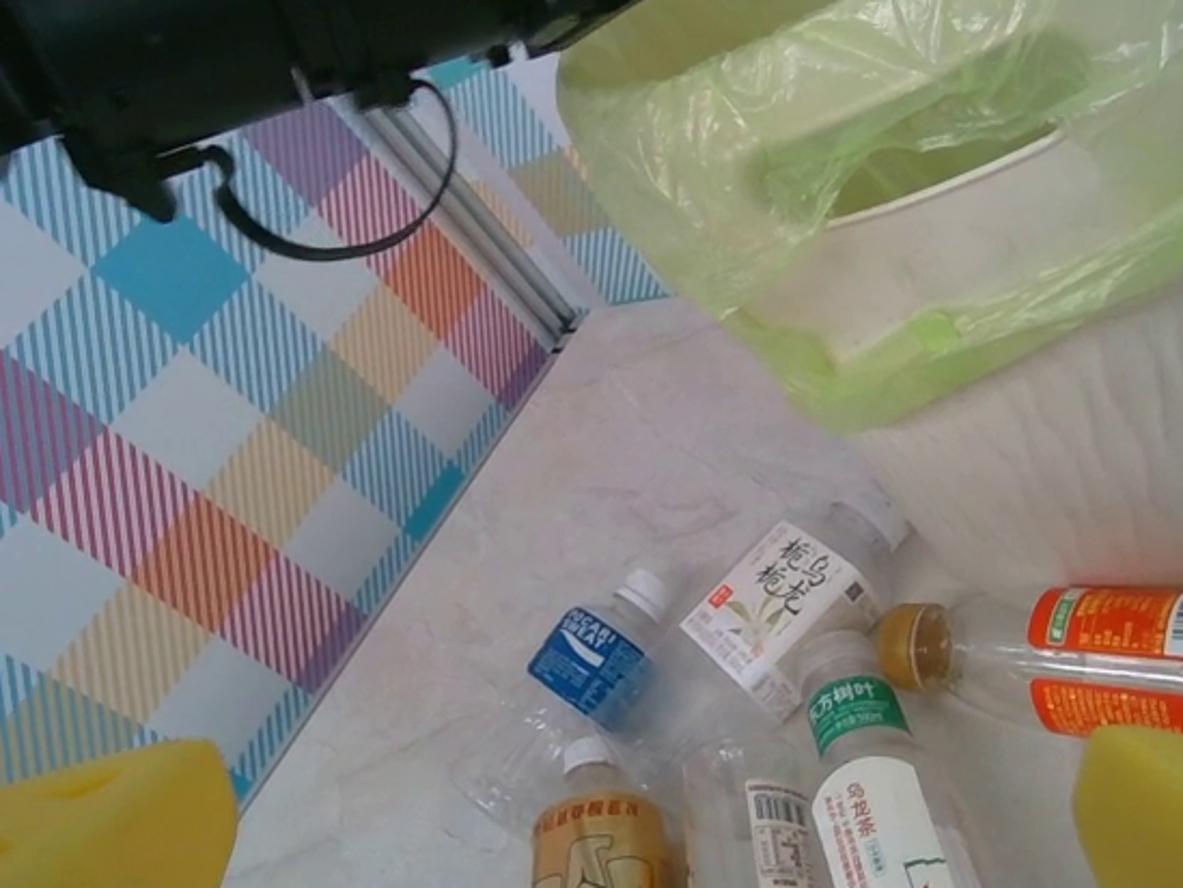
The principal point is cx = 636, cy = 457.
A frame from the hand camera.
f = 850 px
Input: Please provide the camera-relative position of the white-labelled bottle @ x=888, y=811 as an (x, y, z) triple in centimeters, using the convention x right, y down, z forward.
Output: 9.2, 12.9, 30.8
